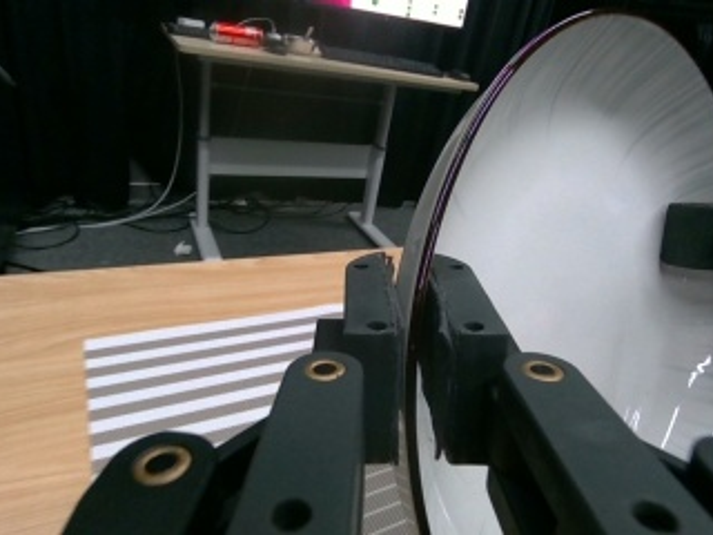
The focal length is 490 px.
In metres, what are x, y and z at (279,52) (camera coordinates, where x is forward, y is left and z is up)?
(1.471, 0.234, 0.654)

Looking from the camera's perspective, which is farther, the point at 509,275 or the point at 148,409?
the point at 148,409

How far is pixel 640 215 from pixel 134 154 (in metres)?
2.06

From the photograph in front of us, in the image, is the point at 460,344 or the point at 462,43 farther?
the point at 462,43

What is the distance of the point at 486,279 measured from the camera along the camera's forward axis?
0.14 metres

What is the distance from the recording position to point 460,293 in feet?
0.29

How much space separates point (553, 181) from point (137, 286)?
1.412ft

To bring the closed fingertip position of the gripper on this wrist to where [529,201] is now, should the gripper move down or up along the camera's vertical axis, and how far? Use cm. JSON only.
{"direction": "up", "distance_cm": 2.9}

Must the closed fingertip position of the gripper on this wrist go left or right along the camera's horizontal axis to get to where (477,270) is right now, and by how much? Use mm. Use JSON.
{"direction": "right", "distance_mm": 25}

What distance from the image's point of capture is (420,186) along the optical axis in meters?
2.55

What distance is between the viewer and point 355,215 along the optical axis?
90.28 inches

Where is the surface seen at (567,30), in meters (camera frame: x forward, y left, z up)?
(0.136, -0.060, 0.067)

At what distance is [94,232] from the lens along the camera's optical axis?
1.79 meters

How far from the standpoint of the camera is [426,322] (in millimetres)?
92

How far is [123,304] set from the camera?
1.491 ft

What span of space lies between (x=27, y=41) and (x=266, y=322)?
1723 millimetres

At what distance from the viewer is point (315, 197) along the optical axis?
7.884ft

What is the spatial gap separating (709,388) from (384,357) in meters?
0.17

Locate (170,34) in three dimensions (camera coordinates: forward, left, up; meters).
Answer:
(1.402, 0.540, 0.676)

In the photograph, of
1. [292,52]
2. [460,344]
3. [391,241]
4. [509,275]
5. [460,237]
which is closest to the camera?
[460,344]

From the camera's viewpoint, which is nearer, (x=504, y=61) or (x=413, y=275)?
(x=413, y=275)

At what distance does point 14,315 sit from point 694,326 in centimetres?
48.4

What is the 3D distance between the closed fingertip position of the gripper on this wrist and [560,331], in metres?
0.08

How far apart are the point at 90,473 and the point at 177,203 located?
72.19 inches

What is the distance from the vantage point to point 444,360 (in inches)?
3.14

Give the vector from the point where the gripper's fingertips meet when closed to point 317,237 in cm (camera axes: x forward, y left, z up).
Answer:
(196.8, 17.7, 13.6)

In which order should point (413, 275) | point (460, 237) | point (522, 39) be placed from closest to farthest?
1. point (413, 275)
2. point (460, 237)
3. point (522, 39)
